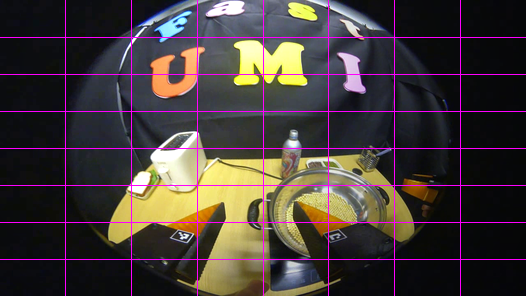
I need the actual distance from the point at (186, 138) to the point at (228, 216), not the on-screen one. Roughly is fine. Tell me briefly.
Straight-line distance, the point at (186, 138) to the point at (228, 216): 32cm.
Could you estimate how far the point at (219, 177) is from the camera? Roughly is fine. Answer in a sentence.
The image puts the point at (219, 177) at a depth of 44cm.
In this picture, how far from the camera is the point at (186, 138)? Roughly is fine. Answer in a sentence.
Seen from the camera, the point at (186, 138) lies at a depth of 40cm.
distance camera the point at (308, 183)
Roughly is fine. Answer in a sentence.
Relative to the camera, the point at (308, 183) sits at a depth of 30cm.
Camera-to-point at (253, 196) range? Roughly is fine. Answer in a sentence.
The estimated depth of the point at (253, 196) from the camera is 37cm.
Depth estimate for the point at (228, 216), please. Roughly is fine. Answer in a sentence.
The distance from the camera to the point at (228, 216) is 29cm.
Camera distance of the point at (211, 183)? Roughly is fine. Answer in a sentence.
The range from the camera to the point at (211, 183) is 41cm.
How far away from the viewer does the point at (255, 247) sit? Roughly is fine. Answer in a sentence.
The camera's distance to the point at (255, 247) comes out to 21cm.
